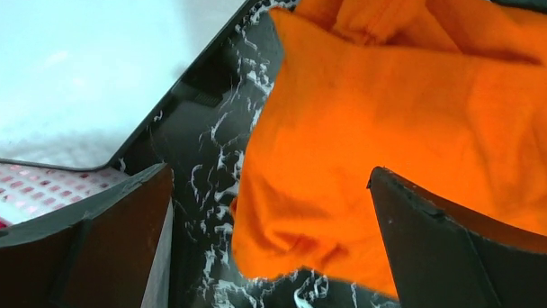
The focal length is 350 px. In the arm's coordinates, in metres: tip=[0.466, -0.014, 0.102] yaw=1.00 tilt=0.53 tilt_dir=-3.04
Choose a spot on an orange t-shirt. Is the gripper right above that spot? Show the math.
Orange t-shirt: pixel (391, 124)
Spot straight below the gripper: (304, 124)
Offset right in the image ≈ 0.045 m
Offset up in the image ≈ 0.004 m
Image right, in the arm's axes = (cos(yaw), sin(yaw)) = (cos(1.00), sin(1.00)) = (0.540, 0.841)
Image up, in the arm's axes = (-sin(yaw), cos(yaw)) = (-0.841, 0.540)
Move = offset right * image right + offset up * image up = 0.045 * (0.540, 0.841) + 0.004 * (-0.841, 0.540) = (0.021, 0.040) m
Goal = tip + move = (0.466, -0.014) + (0.021, 0.040) = (0.487, 0.026) m
Length of the move = sqrt(0.021^2 + 0.040^2) = 0.045 m
Lined up (within 0.02 m)? 0.045 >= 0.02, so no
